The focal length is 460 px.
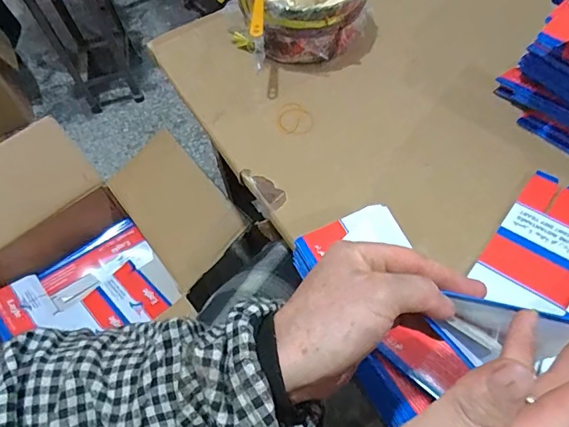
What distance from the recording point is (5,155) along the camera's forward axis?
0.994 metres

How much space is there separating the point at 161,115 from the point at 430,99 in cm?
134.0

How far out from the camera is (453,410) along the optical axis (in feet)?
0.567

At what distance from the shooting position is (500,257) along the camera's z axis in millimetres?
460

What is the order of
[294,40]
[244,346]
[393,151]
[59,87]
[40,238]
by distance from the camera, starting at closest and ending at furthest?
[244,346], [393,151], [294,40], [40,238], [59,87]

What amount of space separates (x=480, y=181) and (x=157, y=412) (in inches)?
16.41

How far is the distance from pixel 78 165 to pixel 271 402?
0.999 m

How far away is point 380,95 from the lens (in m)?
0.604

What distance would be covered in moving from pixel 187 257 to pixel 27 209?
48.4cm

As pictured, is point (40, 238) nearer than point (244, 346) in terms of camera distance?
No

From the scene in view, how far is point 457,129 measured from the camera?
559 millimetres

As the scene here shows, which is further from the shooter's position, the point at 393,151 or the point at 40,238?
the point at 40,238

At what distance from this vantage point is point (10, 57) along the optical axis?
64.22 inches

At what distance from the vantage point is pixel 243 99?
0.627 m

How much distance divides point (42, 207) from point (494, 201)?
99.8 cm

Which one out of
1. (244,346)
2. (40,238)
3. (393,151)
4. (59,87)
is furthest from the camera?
(59,87)

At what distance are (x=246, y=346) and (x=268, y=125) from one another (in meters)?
0.405

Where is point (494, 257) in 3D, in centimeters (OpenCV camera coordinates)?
(21.2, 4.5, 46.1)

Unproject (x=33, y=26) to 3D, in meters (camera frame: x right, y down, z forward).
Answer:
(-1.309, -0.976, 2.382)

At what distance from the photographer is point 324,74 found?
648mm

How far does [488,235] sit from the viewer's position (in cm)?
47.6

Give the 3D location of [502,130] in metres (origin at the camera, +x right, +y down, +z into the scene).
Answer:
(0.263, -0.101, 0.551)

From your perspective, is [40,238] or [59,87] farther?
[59,87]
